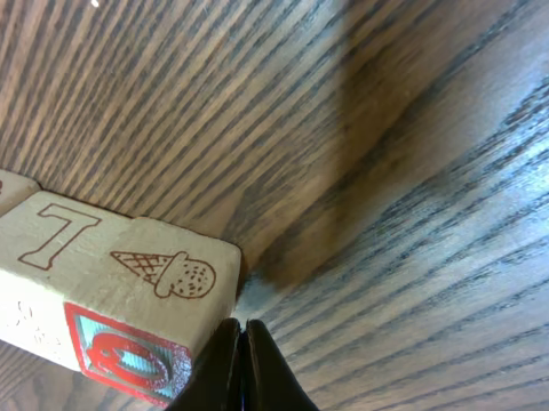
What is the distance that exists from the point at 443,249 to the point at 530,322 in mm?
26

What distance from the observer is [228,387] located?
0.198 ft

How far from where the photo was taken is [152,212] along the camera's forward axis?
9.5 centimetres

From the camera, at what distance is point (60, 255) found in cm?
8.2

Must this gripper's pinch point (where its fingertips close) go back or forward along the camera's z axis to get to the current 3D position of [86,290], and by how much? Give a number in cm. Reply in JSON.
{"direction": "back", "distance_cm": 1.8}

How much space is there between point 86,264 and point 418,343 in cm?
8.3

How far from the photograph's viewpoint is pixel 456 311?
0.289ft

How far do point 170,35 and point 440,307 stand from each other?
8.3 cm

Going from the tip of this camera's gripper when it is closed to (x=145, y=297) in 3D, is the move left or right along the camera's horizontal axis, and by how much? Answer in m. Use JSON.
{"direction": "left", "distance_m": 0.019}

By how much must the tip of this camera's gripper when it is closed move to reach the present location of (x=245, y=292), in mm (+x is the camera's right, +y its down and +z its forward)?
(1, -10, 8)

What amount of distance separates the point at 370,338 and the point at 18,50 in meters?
0.110

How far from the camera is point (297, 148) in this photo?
2.97 inches

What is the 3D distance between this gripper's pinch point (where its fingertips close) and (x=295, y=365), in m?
0.029

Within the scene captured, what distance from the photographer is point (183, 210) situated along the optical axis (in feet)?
0.301

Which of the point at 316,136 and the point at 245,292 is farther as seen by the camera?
the point at 245,292

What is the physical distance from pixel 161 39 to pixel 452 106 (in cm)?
5.4

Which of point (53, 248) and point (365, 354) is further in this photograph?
point (365, 354)

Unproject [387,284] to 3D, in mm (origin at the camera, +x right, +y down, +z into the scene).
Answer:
(26, 18, 89)

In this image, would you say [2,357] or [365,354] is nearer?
[365,354]

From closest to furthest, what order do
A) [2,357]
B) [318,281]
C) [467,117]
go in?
1. [467,117]
2. [318,281]
3. [2,357]

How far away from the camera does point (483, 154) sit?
0.068 meters

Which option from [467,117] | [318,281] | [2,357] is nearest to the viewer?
[467,117]

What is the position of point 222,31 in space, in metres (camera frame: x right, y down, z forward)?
(-0.010, -0.032, 0.066)

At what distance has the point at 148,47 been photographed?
0.071m

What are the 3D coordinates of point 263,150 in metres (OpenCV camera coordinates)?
(-0.002, -0.012, 0.077)

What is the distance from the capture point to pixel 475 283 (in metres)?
0.083
